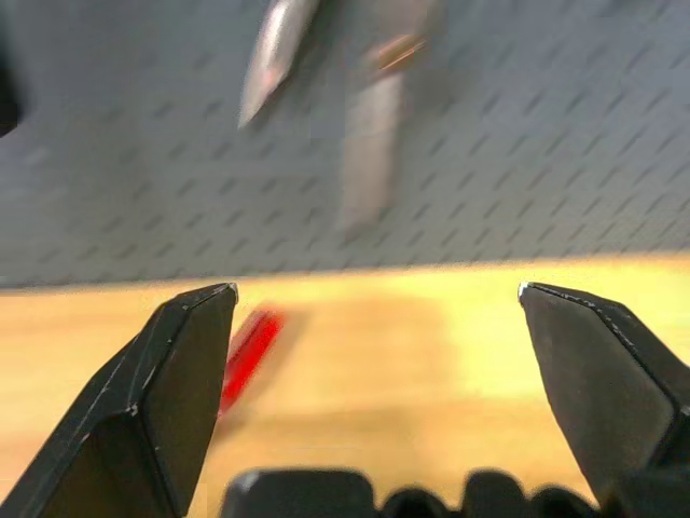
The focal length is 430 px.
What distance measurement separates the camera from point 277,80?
197 mm

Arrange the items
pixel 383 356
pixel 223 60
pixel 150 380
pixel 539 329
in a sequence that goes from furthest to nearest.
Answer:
pixel 383 356, pixel 223 60, pixel 539 329, pixel 150 380

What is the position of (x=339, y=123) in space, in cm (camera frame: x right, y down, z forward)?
(-0.2, -7.2, 22.5)

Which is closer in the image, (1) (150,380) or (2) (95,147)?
(1) (150,380)

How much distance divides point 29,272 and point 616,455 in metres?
0.34

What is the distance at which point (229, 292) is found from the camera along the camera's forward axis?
0.10m

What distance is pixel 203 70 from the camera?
0.20m

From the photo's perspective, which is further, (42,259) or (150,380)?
(42,259)

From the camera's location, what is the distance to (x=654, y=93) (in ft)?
0.75

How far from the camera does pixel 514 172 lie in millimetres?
259

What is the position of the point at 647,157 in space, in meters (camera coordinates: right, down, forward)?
(0.187, -0.064, 0.259)

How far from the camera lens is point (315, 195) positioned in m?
0.26

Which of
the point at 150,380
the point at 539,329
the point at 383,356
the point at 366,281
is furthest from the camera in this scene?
the point at 366,281

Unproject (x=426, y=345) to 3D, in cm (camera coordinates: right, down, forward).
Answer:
(5.3, 5.4, 27.0)

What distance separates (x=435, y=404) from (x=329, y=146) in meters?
0.16

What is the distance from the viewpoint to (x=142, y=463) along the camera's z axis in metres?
0.06

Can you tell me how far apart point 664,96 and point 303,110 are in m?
0.20

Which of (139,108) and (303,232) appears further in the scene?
(303,232)

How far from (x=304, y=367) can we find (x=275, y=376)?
0.060 ft

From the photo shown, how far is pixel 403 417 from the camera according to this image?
0.782 feet

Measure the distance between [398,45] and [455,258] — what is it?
16.0 centimetres

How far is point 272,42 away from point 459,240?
17.8 cm

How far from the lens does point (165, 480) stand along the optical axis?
0.07 m
